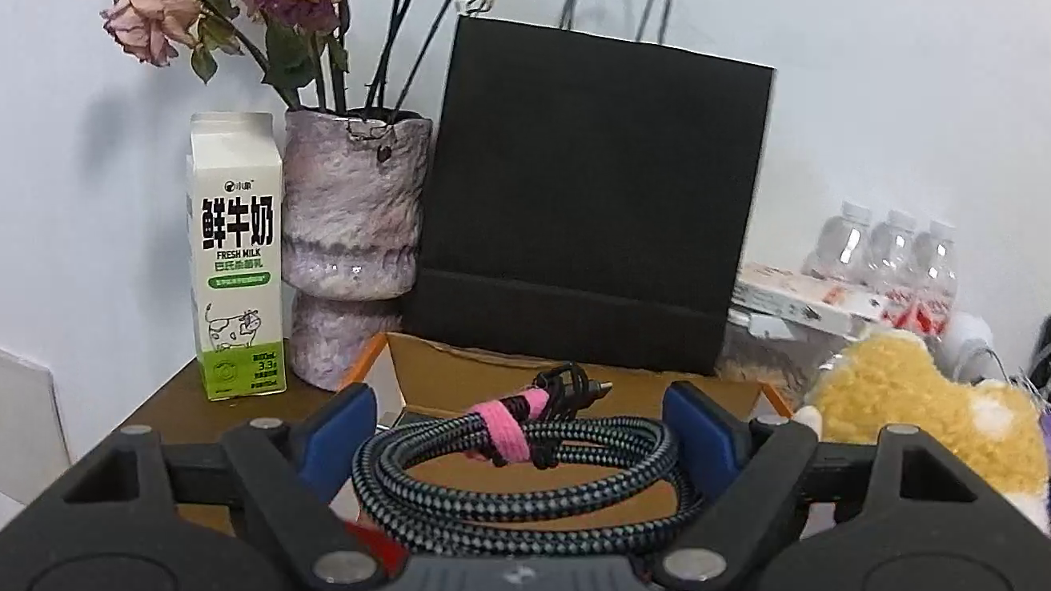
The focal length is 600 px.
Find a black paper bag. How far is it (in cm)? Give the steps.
Location: (589, 209)
Edge pixels: (429, 169), (746, 231)
Span in the image = √((746 - 429)² + (231 - 169)²) = 323 px
True span ≈ 25.2 cm
Distance from the camera = focal length × true span / span in the image = 600 × 25.2 / 323 = 46.8 cm
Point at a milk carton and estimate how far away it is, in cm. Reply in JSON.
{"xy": [237, 257], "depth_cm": 42.8}
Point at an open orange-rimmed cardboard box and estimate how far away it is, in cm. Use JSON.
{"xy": [445, 361], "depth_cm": 47.1}
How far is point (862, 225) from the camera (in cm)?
52.9
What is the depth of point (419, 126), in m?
0.466
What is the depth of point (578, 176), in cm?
45.1
